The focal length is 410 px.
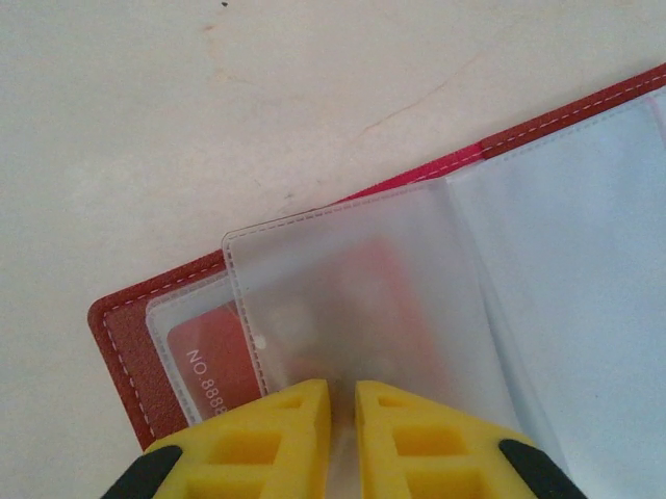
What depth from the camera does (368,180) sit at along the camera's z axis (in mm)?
101

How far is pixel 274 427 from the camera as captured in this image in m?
0.070

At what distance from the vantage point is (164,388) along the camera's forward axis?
0.322ft

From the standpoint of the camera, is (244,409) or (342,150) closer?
(244,409)

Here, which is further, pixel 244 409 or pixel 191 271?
pixel 191 271

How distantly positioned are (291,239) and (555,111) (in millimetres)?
75

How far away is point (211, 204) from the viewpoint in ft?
0.324

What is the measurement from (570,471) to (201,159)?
0.122 metres

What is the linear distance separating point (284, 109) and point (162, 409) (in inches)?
3.10

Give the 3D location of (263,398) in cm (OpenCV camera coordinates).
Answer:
(-1.4, 3.0, 8.0)

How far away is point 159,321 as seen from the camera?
0.097 m

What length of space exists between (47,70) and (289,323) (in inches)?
3.27

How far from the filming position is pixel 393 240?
0.329 ft

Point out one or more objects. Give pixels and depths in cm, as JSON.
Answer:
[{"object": "red card", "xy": [203, 349], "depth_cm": 9.8}, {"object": "card holder", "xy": [120, 343], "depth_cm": 9.7}]

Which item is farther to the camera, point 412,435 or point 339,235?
point 339,235

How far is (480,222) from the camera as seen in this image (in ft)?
0.337

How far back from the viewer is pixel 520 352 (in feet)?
0.341

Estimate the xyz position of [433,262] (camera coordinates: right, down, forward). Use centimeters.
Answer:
(2.5, 0.3, 10.1)
